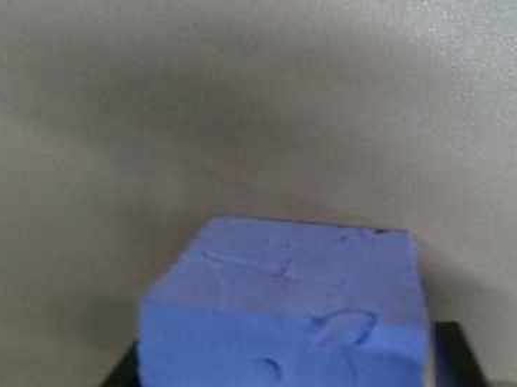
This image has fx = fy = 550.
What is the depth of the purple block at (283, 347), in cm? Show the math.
Real size ≈ 6.1 cm
Edges: (138, 347), (426, 347)
Size in pixels = 426 − 138 = 288 px
Depth = focal length × real size ÷ size in pixels = 550 × 6.1 ÷ 288 = 11.6 cm
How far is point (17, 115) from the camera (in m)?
0.17
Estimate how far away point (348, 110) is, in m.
0.16
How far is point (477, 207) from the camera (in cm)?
16.6
